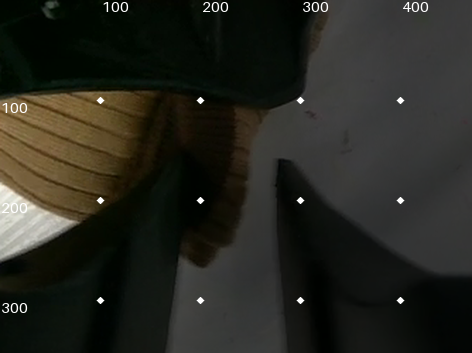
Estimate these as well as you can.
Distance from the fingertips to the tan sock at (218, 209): 1.2 cm.
